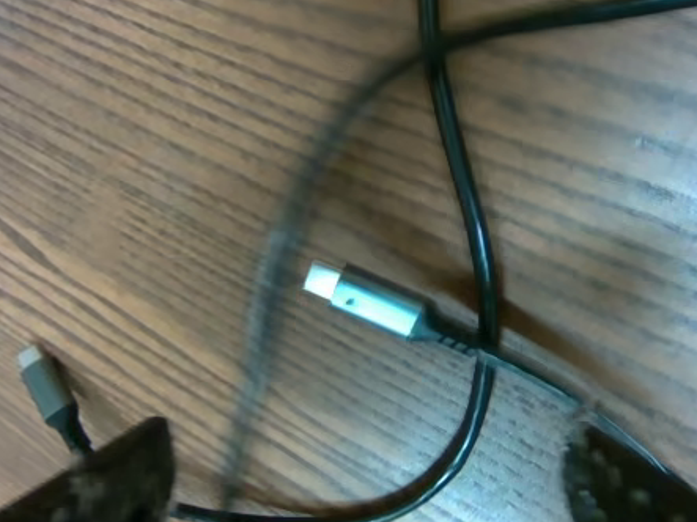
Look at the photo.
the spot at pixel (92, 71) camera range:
15.9 centimetres.
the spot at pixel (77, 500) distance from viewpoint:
6.8 centimetres.
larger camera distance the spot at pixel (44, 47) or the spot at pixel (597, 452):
The spot at pixel (44, 47).
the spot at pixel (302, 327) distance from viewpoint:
14.9 centimetres.
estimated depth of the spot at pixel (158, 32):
14.8 centimetres.
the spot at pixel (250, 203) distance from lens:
14.7 centimetres.
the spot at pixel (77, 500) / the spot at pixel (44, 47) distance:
15.0 centimetres.
